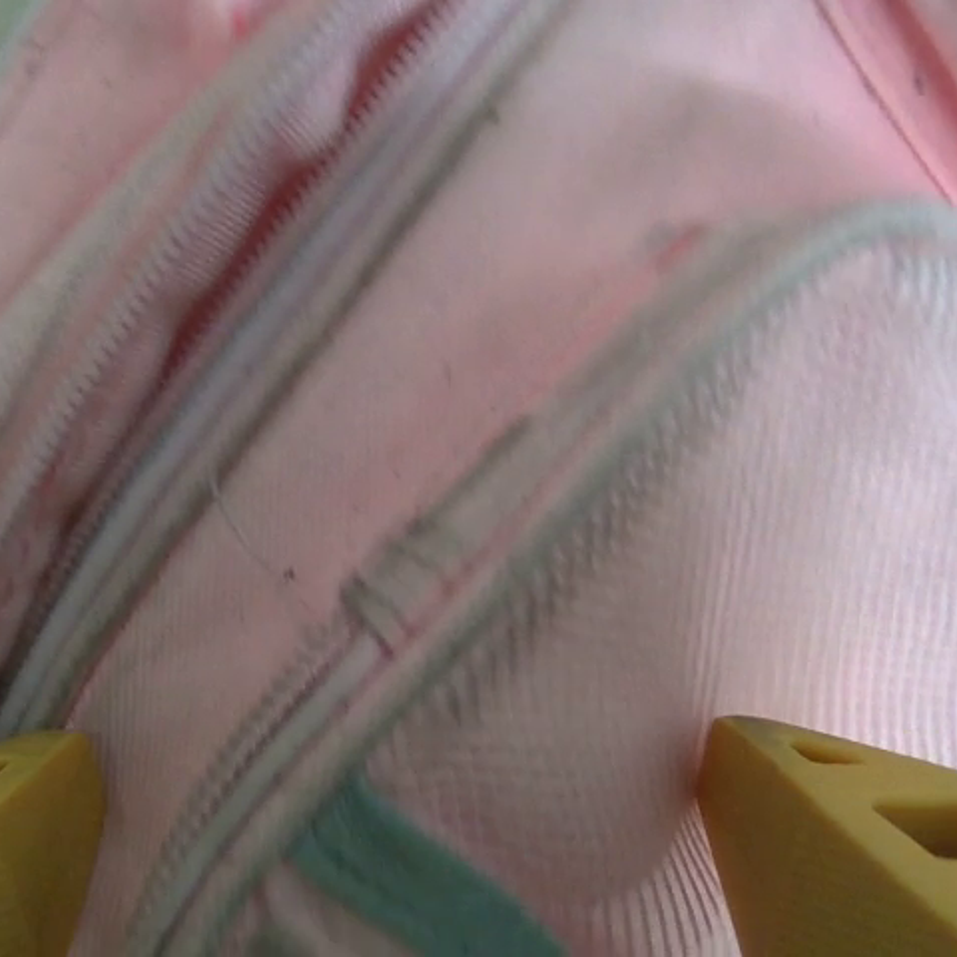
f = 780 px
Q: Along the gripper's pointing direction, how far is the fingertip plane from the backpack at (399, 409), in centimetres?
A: 1.9cm
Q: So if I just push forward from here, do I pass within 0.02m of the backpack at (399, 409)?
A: No
